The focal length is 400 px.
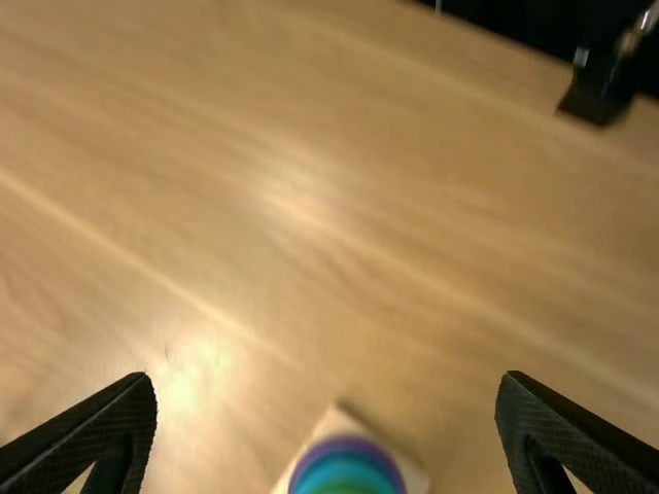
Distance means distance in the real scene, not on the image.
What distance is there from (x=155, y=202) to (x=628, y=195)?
15.78 inches

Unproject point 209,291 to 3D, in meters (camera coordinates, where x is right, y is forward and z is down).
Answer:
(-0.094, 0.332, 0.036)

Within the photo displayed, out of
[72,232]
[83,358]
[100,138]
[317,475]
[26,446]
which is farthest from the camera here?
[100,138]

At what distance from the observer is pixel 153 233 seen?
0.350m

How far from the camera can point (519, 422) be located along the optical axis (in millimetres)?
83

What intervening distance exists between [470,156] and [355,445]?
0.247 metres

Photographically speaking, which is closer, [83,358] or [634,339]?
[634,339]

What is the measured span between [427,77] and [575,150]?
142 millimetres

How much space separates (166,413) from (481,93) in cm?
38.0

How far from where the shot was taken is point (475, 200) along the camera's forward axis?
0.333 meters

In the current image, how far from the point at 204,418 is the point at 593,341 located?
30.1 centimetres

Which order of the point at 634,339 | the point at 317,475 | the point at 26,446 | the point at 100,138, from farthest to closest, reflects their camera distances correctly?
1. the point at 100,138
2. the point at 634,339
3. the point at 317,475
4. the point at 26,446

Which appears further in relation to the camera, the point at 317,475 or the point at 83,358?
the point at 83,358

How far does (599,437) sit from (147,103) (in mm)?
424

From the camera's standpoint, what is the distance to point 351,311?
318 mm

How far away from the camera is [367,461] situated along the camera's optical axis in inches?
9.36

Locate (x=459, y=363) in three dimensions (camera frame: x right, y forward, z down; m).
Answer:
(0.103, 0.301, 0.087)

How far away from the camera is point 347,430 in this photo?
276 mm

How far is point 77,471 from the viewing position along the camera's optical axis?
6.8 centimetres

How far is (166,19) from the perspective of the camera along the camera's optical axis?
0.410 metres

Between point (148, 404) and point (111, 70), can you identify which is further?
point (111, 70)

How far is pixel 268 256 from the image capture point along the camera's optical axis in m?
0.335

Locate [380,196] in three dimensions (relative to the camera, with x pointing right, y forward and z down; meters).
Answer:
(0.049, 0.341, -0.045)
